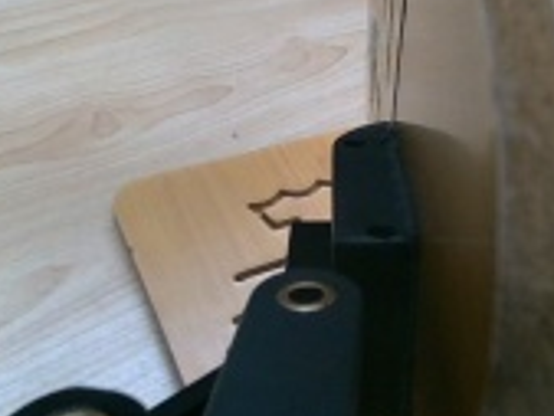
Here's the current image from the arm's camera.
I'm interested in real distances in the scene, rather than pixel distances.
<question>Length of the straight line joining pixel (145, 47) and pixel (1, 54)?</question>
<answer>60 mm.</answer>
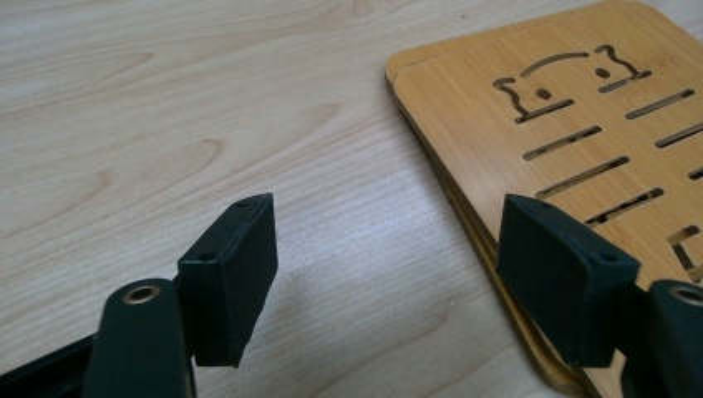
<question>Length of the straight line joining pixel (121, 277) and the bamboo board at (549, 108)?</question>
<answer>171 mm.</answer>
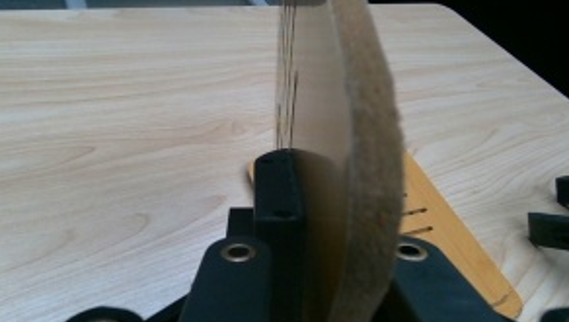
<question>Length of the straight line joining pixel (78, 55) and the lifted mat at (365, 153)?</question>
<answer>336 mm.</answer>
